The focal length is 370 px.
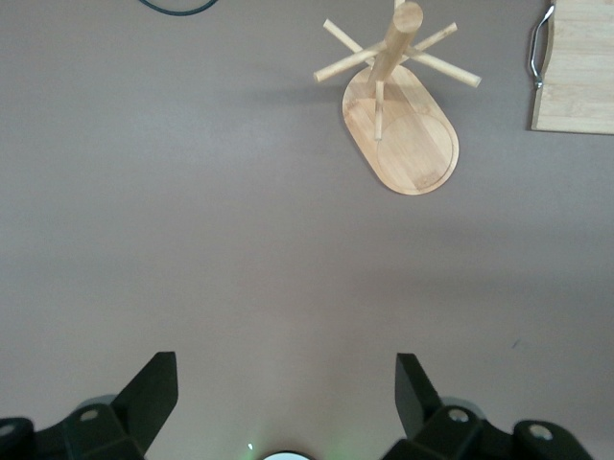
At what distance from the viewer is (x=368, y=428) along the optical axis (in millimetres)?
685

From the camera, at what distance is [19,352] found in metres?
0.70

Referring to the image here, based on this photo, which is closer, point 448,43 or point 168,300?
point 448,43

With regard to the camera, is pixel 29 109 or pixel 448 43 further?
pixel 29 109

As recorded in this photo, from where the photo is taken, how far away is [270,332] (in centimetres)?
66.5

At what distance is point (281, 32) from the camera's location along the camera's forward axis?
582 millimetres

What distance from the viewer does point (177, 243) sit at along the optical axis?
64.8cm

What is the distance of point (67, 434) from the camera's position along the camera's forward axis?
0.10 meters

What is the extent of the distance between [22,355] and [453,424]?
2.816 ft

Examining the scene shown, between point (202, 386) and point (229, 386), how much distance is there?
0.05m

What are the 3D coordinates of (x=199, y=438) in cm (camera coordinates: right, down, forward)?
(-21.4, 39.4, 71.1)

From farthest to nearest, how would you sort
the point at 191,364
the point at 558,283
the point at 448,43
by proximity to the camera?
the point at 191,364, the point at 558,283, the point at 448,43

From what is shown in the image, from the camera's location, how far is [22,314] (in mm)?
688

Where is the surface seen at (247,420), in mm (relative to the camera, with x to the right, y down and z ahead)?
(-119, 352, 698)

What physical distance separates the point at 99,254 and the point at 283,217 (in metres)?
0.34

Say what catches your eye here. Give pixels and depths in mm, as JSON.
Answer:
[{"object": "rack", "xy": [409, 143], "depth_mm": 587}]

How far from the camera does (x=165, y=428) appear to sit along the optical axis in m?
0.71

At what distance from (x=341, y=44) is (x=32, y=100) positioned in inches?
20.60
